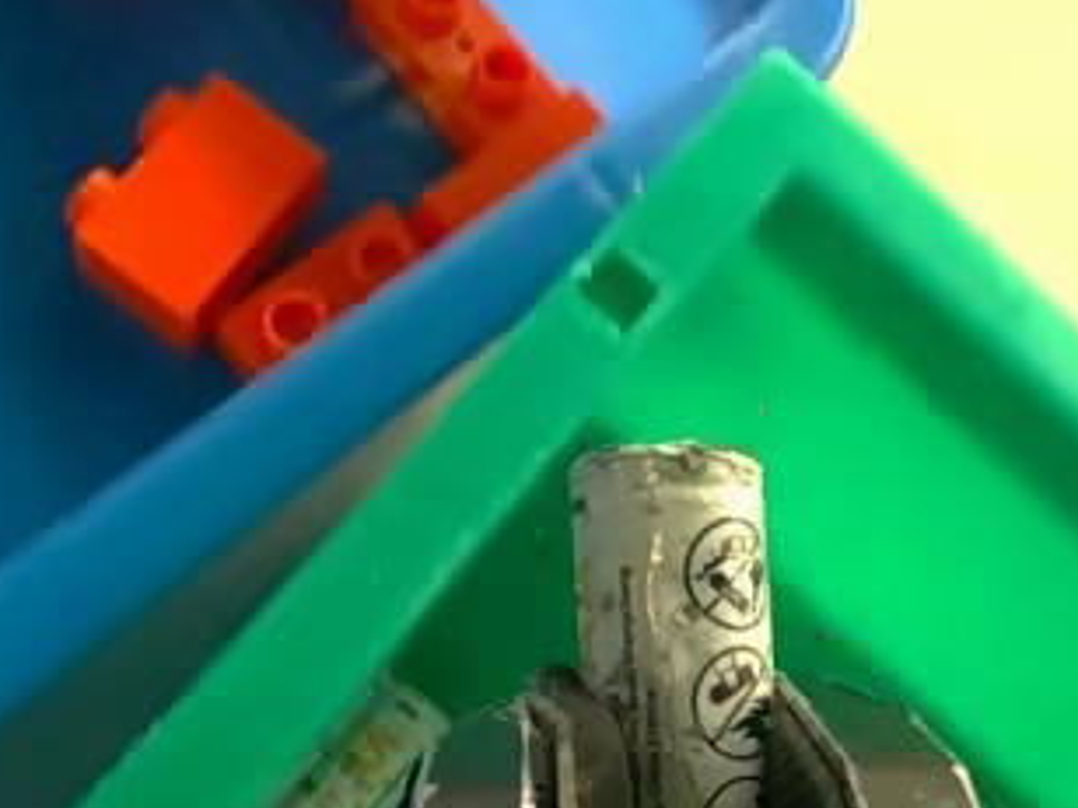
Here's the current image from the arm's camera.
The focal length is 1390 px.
How must the small orange block located at <173, 232> translate in the camera frame (left/right, up/down, forward/back) to arrive where the battery located at <670, 529> is? [cm] 5.6 cm right, 4.3 cm down, 9.0 cm back
Do you think the small orange block located at <173, 232> is narrow enough for the gripper fingers if they open to 1 cm? Write 1 for yes and 0 for no. 0
